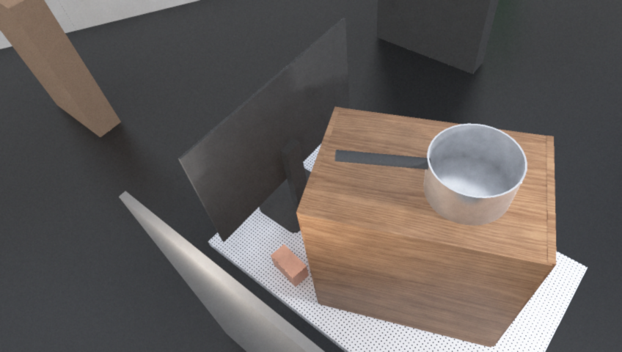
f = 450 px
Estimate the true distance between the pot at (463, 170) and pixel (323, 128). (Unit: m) 0.57 m
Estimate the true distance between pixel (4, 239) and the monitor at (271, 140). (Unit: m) 1.85 m
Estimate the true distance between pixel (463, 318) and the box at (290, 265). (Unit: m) 0.48 m
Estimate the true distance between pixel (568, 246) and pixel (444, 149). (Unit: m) 1.40 m
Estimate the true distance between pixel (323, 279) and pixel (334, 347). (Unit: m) 0.80 m
